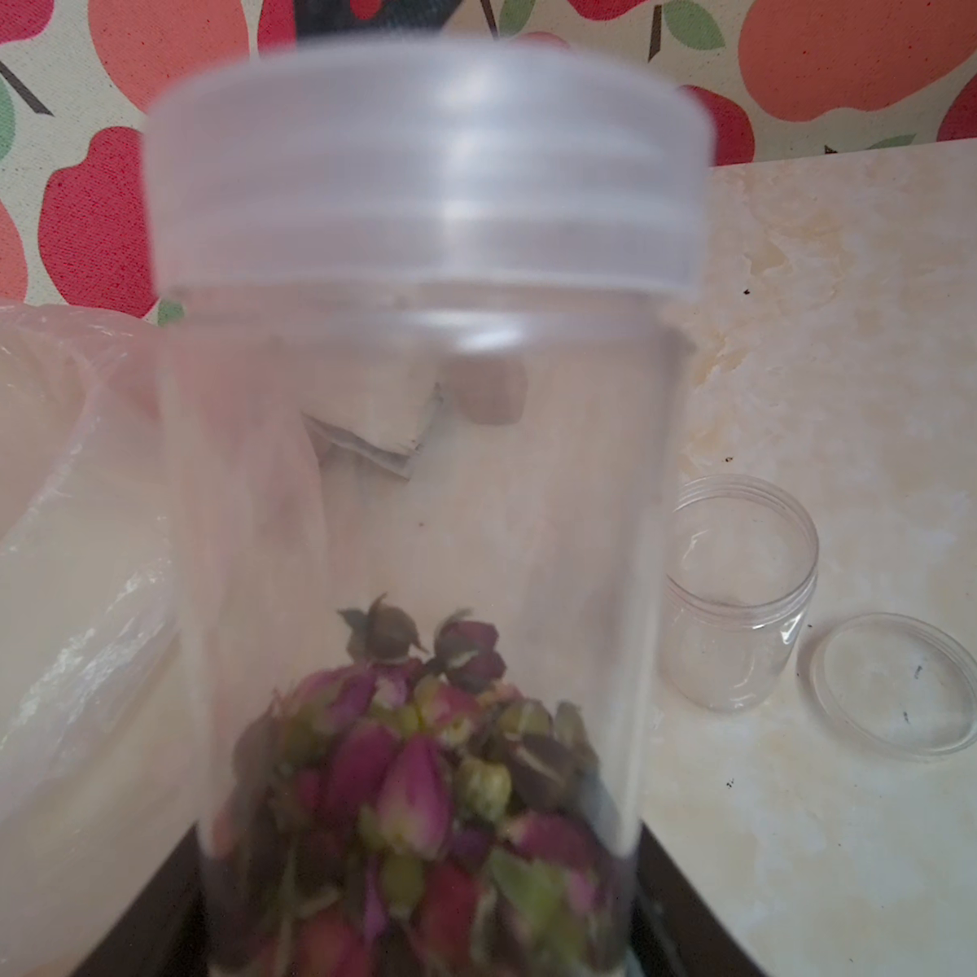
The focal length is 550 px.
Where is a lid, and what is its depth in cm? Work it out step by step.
Pixel: (903, 690)
Edge pixels: (873, 745), (932, 626)
Apparent size = sqrt((932 - 873)**2 + (745 - 626)**2) = 133 px
Real size ~ 7.0 cm
Depth = focal length * real size / apparent size = 550 * 7.0 / 133 = 28.9 cm
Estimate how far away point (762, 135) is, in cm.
57.1
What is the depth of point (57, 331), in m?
0.23
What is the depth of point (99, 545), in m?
0.16
